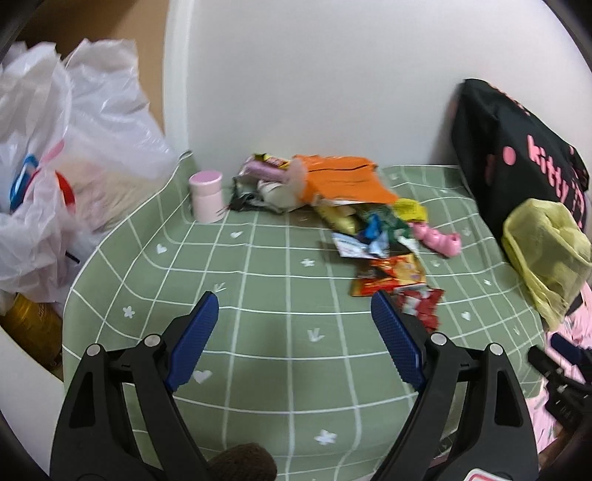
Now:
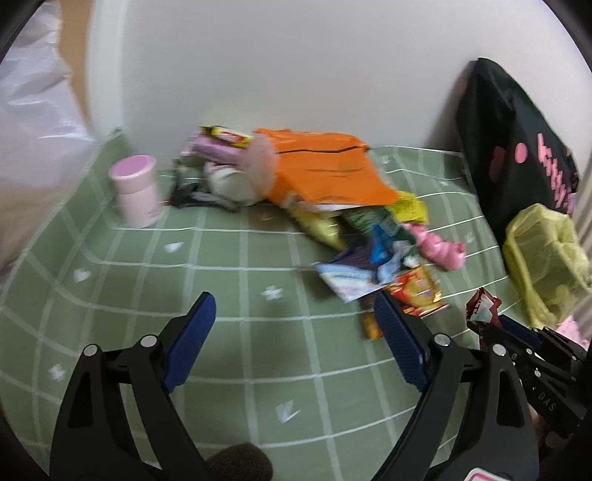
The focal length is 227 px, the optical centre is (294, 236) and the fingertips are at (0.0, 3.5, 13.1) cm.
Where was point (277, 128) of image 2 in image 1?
[309, 154]
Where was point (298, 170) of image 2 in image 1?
[322, 181]
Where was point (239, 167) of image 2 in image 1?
[282, 182]
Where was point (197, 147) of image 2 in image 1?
[250, 169]
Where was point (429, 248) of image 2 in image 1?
[429, 240]
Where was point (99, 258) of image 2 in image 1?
[175, 241]
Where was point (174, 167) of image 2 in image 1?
[233, 184]
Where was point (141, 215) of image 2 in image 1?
[211, 213]
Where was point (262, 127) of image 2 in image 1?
[298, 154]
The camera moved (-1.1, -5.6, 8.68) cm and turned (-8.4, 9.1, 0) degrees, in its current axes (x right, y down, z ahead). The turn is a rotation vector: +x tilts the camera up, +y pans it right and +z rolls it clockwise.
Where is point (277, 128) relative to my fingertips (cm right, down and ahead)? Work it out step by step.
In image 1: (309, 154)
Lens distortion: too large to triangulate
Estimated depth ≈ 28.1 cm
Right of the camera ≈ -2.3 cm
Down from the camera ≈ -14.6 cm
Offset = (right, down, depth) − fingertips = (-2.3, -14.6, 28.1) − (0.0, 3.5, 13.1) = (-2.3, -18.1, 15.0) cm
Would closing now pinch that exact spot? no
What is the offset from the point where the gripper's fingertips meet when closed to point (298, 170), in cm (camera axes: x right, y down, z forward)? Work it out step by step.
In image 1: (322, 181)
Lens distortion: small
Without the rotation = (322, 181) rotated by (8.4, -9.1, 0) degrees = (286, 145)
Parallax in y = 145 − 170 = -25 px
Pixels from centre = 145 − 236 = -91 px
Depth = (focal length × move down − pixels from centre × move ahead) ÷ parallax = (227 × (-5.6) − (-91) × 8.68) ÷ (-25) = (-1271.2 − (-789.88)) ÷ (-25) = -481.32 ÷ (-25) = 19.3 cm
Right of the camera = (x − centre x) × depth ÷ focal length = (298 − 294) × 19.3 ÷ 227 = 0.3 cm
Down from the camera = (y − centre y) × depth ÷ focal length = (170 − 236) × 19.3 ÷ 227 = -5.6 cm
Offset = (right, down, depth) − fingertips = (0.3, -5.6, 19.3) − (0.0, 3.5, 13.1) = (0.3, -9.1, 6.2) cm
Would closing now pinch that exact spot? no
